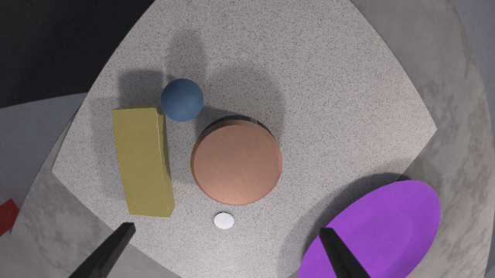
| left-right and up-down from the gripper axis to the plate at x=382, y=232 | 21 cm right, then 12 cm down |
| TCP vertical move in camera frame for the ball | up |
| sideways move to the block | 9 cm left |
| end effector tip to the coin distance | 15 cm |
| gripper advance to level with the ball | 9 cm |
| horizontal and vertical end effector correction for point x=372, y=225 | 18 cm right, then 11 cm down |
